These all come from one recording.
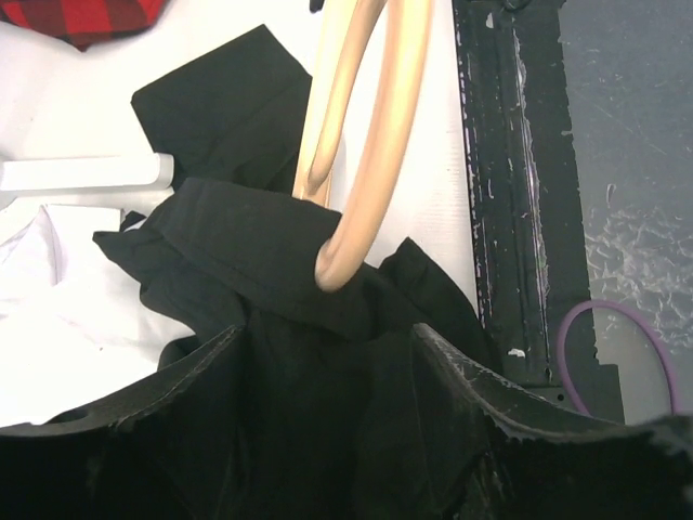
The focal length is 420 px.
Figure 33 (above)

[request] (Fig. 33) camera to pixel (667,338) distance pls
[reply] 15.9 inches
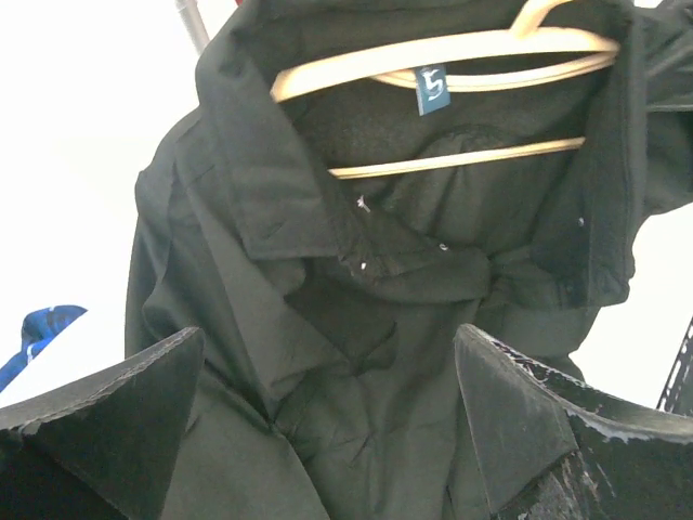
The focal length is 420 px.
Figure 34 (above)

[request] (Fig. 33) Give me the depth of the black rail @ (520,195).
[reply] 16.7 inches
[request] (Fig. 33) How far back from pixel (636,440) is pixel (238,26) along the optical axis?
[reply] 16.1 inches
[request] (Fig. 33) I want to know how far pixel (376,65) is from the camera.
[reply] 17.3 inches
